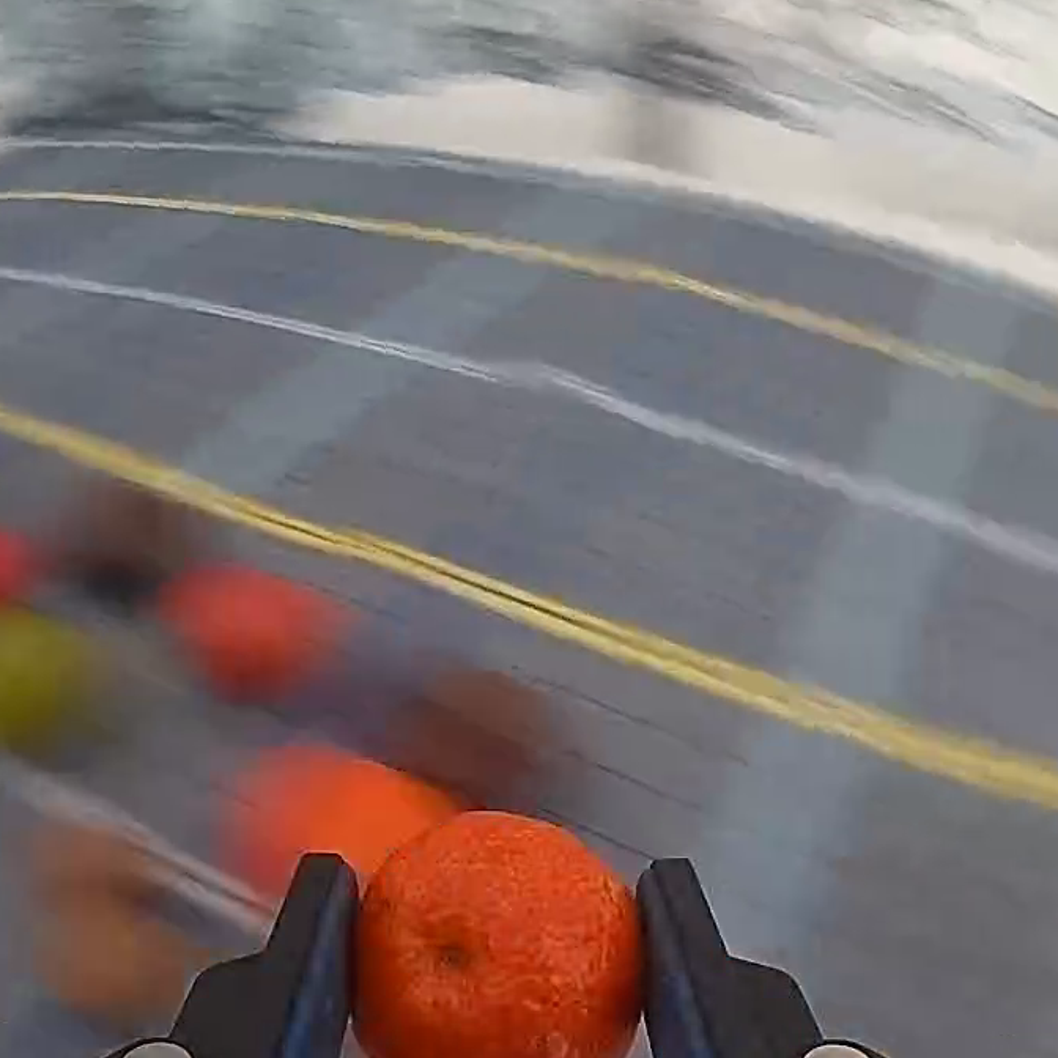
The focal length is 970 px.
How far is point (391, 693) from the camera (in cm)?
23.9
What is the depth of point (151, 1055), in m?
0.077
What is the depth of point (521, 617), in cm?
25.7
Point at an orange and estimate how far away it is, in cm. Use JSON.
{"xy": [499, 943], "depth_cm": 9.7}
